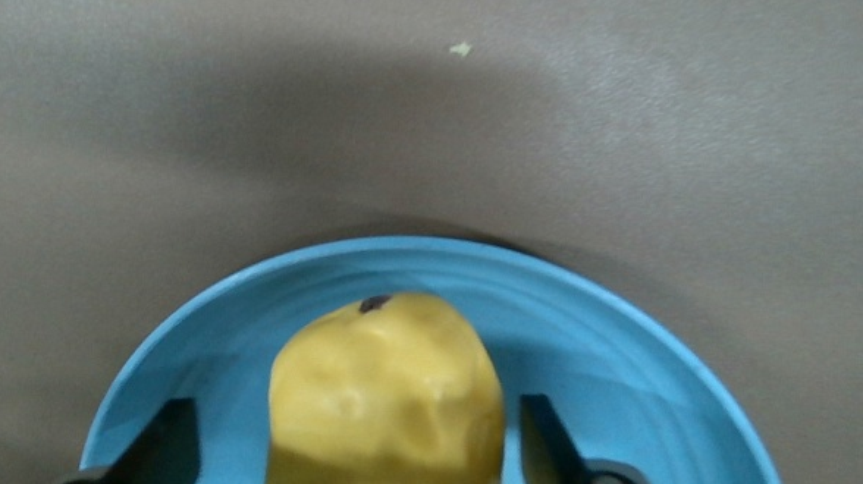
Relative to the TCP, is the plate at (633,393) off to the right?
Yes
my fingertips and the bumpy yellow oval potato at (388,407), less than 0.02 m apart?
No
